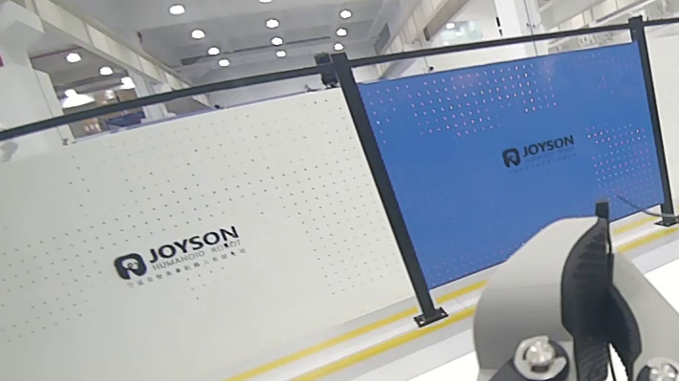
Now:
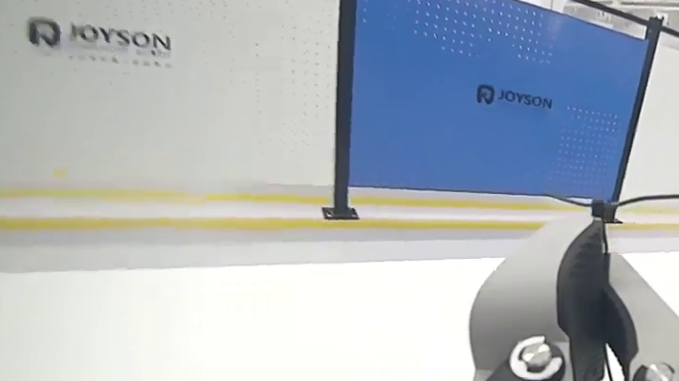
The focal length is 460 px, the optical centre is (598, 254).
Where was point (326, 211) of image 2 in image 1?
[418, 319]
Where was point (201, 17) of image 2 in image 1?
[253, 199]
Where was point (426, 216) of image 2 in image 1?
hidden
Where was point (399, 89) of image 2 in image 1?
[435, 186]
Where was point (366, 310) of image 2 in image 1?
out of view
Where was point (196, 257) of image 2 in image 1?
out of view
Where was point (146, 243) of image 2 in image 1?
out of view
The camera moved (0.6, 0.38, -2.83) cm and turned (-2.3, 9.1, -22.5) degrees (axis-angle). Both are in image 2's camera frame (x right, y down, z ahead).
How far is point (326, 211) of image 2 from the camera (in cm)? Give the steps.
In image 1: (418, 319)
Lens distortion: too large to triangulate
Depth ≈ 195.6 cm
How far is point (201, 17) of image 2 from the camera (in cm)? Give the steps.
In image 1: (253, 199)
Lens distortion: too large to triangulate
Depth ≈ 145.5 cm
